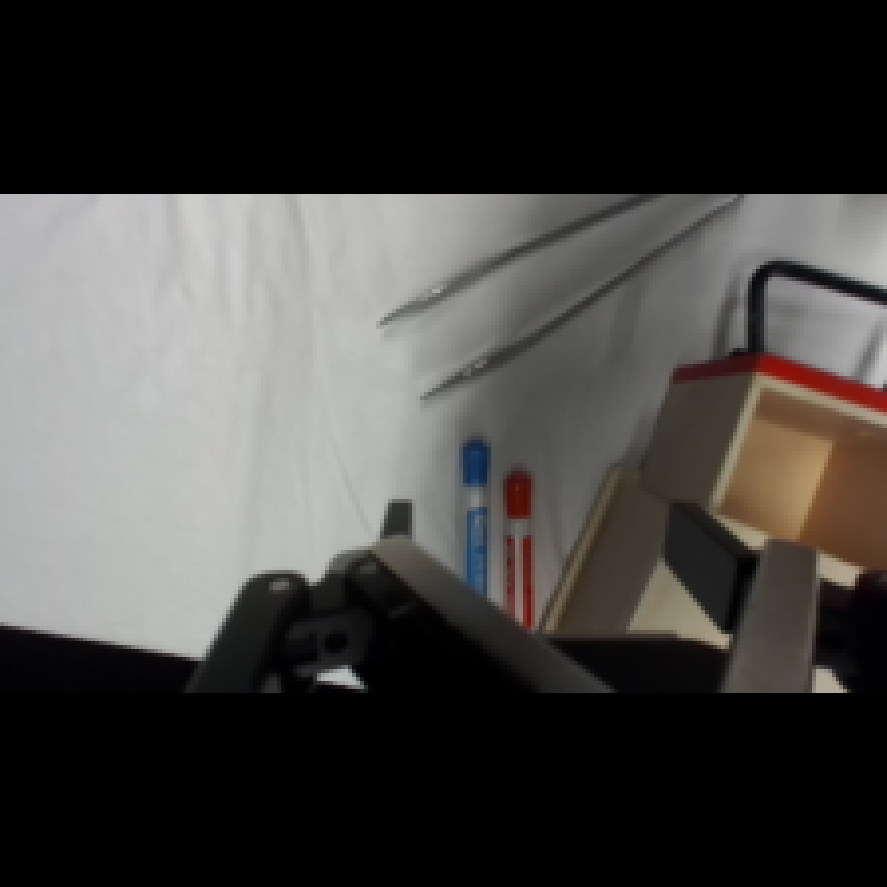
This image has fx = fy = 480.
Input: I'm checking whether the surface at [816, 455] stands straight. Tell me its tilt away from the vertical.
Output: Roughly 87°
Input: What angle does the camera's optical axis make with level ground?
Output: Roughly 80°
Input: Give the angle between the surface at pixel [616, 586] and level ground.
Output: Roughly 87°
